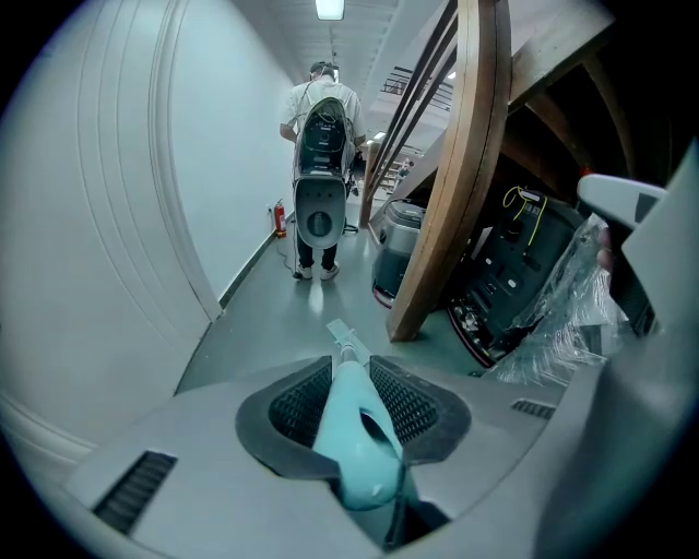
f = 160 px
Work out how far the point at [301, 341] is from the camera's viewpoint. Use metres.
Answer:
1.087 meters
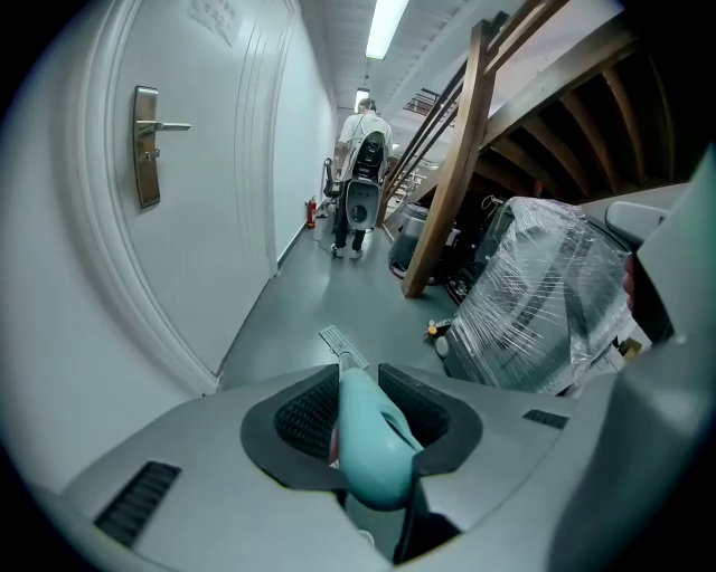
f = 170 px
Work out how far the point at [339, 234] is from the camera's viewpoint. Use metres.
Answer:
2.020 meters
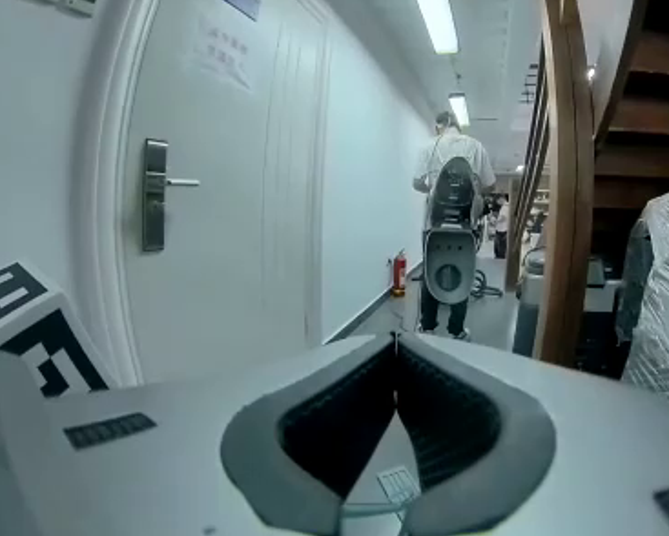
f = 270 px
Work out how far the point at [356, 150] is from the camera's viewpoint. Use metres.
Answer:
2.068 meters
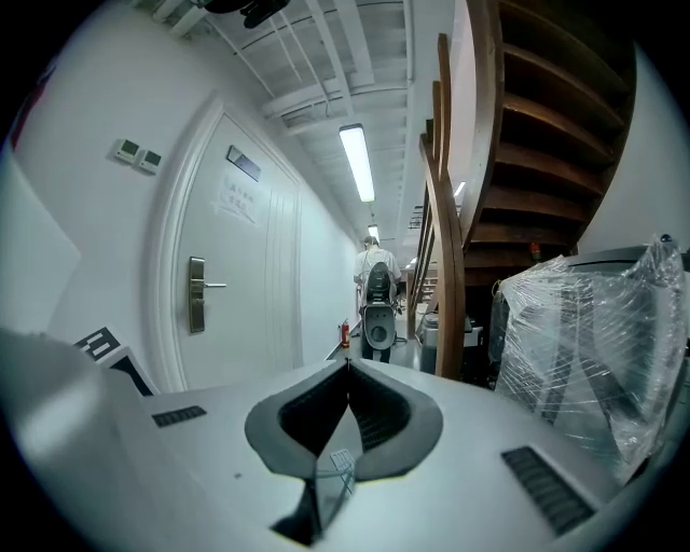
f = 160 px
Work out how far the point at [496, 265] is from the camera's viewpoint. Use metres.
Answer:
1.226 meters
